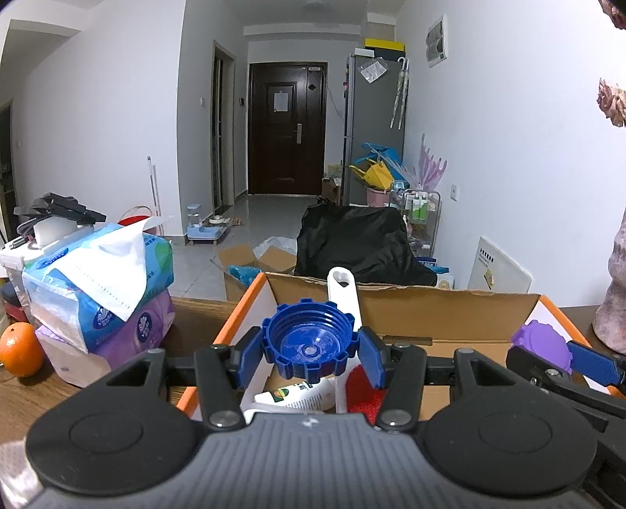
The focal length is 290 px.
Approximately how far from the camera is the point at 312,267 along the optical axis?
1.215 metres

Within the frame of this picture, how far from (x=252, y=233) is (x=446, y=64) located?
221.1 cm

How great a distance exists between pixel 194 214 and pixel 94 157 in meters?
1.210

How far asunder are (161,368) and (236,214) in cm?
345.3

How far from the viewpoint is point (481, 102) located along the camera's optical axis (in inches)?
42.82

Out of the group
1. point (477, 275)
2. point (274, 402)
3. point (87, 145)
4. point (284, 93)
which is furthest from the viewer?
point (284, 93)

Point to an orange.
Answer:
[20,351]

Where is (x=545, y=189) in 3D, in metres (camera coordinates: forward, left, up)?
(0.728, -0.786, 0.242)

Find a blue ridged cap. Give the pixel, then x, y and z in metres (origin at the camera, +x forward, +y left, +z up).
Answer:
[309,341], at (0.160, 0.001, -0.044)

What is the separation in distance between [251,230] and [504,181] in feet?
7.728

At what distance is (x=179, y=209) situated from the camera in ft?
7.708

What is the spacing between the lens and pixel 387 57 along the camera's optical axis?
7.317ft

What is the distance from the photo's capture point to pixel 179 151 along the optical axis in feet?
7.254

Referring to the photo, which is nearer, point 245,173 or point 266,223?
point 266,223

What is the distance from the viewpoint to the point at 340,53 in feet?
11.519

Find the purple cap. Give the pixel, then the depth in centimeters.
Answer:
[542, 349], 13.6 centimeters

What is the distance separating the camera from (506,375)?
0.243 ft

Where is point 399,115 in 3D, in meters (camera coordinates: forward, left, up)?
(2.407, -0.818, 1.361)

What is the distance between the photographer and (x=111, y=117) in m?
1.951

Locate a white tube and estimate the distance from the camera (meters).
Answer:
[297,396], 0.201 meters

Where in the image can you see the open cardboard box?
[411,309]

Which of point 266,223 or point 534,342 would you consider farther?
point 266,223
